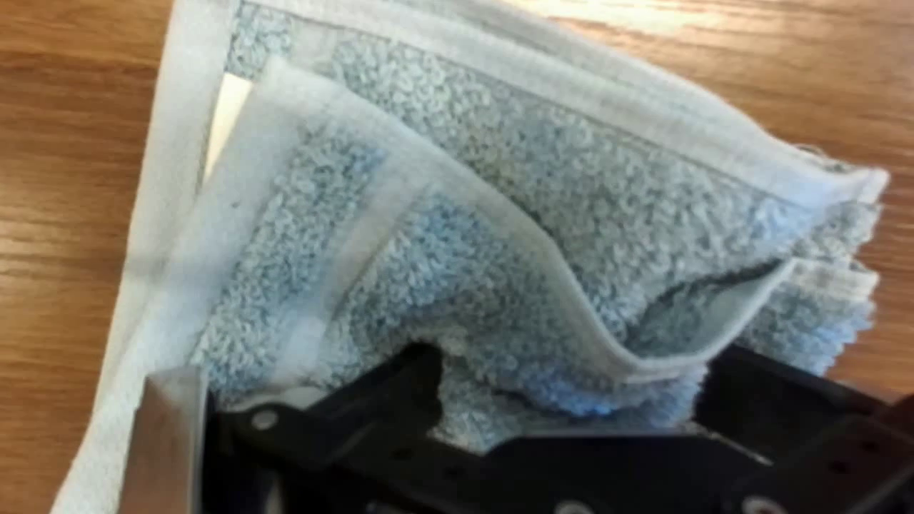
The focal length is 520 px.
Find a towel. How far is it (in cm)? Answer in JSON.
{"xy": [487, 193], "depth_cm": 12.0}
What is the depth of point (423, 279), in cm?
12.3
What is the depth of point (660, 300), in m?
0.124
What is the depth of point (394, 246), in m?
0.122
